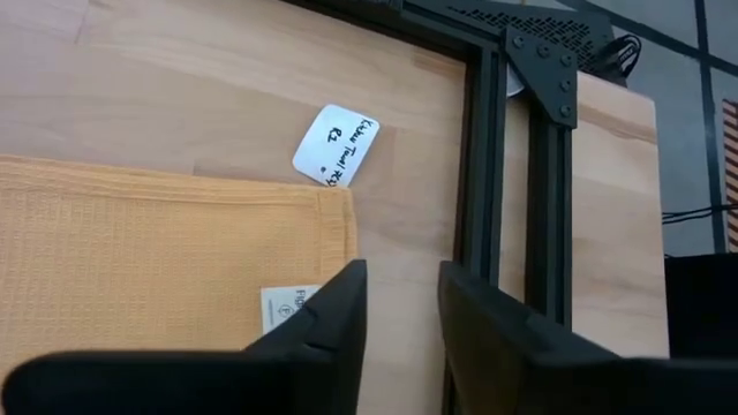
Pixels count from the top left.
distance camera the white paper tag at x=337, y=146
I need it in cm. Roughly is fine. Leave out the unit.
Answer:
22
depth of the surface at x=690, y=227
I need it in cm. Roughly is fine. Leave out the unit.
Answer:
151
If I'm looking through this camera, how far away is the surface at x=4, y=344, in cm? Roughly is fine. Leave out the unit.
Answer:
16
